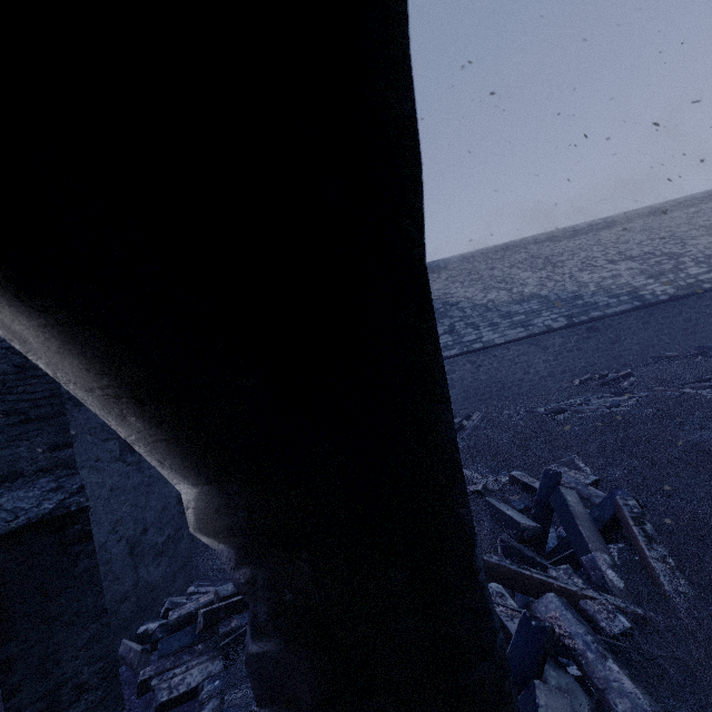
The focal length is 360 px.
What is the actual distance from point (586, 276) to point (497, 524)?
18.0 m

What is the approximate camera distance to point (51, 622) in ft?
8.29

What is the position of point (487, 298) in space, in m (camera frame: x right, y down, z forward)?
(6.83, -2.97, 18.45)

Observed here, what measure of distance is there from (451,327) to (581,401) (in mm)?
6707

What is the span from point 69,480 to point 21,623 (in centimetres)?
94

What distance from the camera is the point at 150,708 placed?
3.44 metres

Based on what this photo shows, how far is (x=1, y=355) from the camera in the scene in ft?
9.37

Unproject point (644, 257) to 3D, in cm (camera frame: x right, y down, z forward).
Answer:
(1507, -514, 1858)

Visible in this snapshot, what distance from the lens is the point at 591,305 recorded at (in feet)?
53.9

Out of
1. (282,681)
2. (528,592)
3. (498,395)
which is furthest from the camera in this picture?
(498,395)

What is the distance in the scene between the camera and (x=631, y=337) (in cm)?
1581

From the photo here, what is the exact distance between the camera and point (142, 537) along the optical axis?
510 cm

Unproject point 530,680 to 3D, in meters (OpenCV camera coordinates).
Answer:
(1.05, 1.96, 2.15)

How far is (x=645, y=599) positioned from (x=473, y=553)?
2599 mm

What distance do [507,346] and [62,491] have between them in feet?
52.7

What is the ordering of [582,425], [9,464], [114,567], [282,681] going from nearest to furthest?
[282,681]
[9,464]
[114,567]
[582,425]

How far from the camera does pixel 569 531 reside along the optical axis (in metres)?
3.77

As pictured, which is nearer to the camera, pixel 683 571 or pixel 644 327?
pixel 683 571

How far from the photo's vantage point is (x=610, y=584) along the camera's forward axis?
300cm

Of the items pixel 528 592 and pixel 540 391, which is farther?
pixel 540 391

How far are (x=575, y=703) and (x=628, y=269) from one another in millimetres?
21113

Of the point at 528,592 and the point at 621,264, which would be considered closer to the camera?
the point at 528,592

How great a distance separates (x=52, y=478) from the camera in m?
2.84
